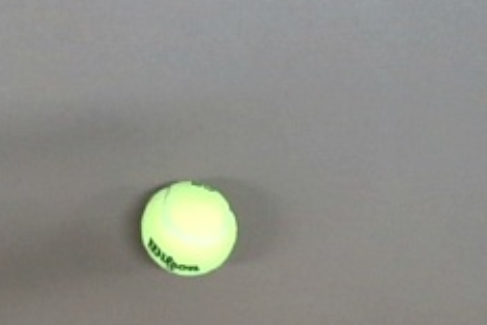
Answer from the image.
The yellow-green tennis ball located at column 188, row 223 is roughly 2.6 inches across.
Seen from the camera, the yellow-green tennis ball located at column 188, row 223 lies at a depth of 22.2 inches.
